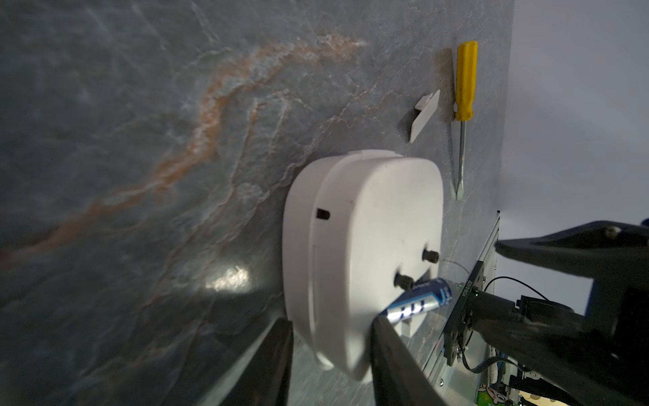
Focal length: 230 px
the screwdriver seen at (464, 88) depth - 22.4 cm
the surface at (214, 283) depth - 8.2 cm
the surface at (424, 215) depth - 10.5 cm
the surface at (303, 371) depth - 11.9 cm
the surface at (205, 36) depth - 7.2 cm
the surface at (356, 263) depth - 7.3 cm
